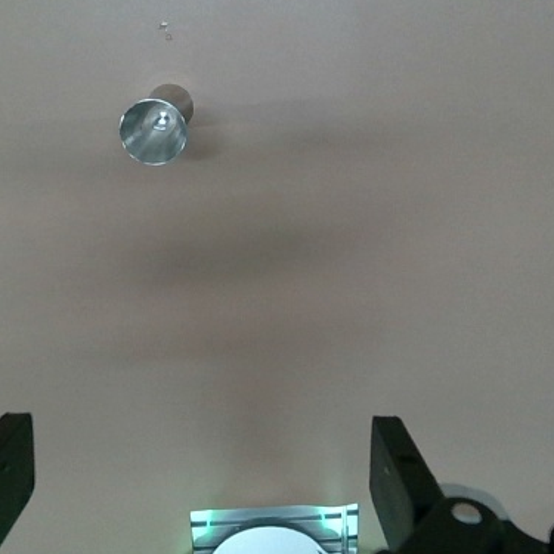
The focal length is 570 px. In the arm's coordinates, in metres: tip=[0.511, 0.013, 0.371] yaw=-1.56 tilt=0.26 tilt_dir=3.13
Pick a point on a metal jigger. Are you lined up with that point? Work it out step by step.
Metal jigger: pixel (152, 127)
Going straight down, the gripper lands at: (230, 134)
Error right in the image ≈ -0.053 m
Error up in the image ≈ 0.031 m
Image right, in the arm's axes = (cos(yaw), sin(yaw)) = (cos(-1.56), sin(-1.56)) = (0.011, -1.000)
Image up, in the arm's axes = (-sin(yaw), cos(yaw)) = (1.000, 0.011)
Move = error right × image right + error up × image up = -0.053 × (0.011, -1.000) + 0.031 × (1.000, 0.011) = (0.030, 0.053) m
New position = tip + move = (0.511, 0.013) + (0.030, 0.053) = (0.541, 0.066) m
Distance to move = √(0.030² + 0.053²) = 0.061 m
Lined up (within 0.02 m)? 0.061 ≥ 0.02, so no
